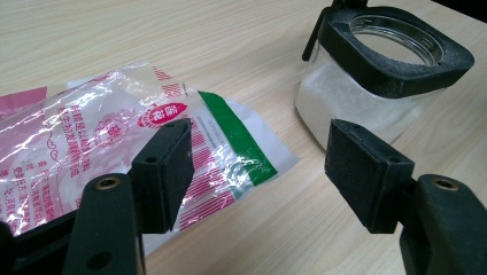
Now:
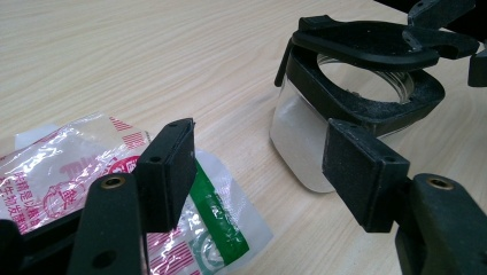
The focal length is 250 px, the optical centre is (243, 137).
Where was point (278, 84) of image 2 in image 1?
[306, 58]
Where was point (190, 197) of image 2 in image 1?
[224, 136]
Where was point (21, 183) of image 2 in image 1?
[76, 115]
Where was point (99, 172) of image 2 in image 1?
[140, 115]
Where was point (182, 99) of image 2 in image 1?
[212, 67]
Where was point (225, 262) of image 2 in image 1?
[254, 184]
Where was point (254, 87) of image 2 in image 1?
[281, 62]
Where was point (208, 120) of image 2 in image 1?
[236, 88]
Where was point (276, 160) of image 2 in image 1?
[299, 128]
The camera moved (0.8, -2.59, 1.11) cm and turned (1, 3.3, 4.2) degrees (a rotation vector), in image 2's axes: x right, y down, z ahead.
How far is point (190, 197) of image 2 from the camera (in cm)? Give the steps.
Same point in image 1: (224, 136)
Lens distortion: small
With the camera's turn undone = (224, 136) rotated by (-1, -3.3, -4.2) degrees = (210, 142)
Disparity in y = 142 − 197 = -55 px
Pixels from centre = 142 − 137 = 5 px
Depth = (focal length × move down − pixels from centre × move ahead) / disparity = (250 × (-2.59) − 5 × 1.11) / (-55) = (-647.5 − 5.55) / (-55) = -653.05 / (-55) = 11.9 cm
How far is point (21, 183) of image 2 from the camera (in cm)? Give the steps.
Same point in image 1: (76, 115)
Lens distortion: small
With the camera's turn undone = (76, 115) rotated by (-1, -3.3, -4.2) degrees = (53, 132)
Disparity in y = 132 − 183 = -51 px
Pixels from centre = 132 − 137 = -5 px
Depth = (focal length × move down − pixels from centre × move ahead) / disparity = (250 × (-2.59) − (-5) × 1.11) / (-51) = (-647.5 − (-5.55)) / (-51) = -641.95 / (-51) = 12.6 cm
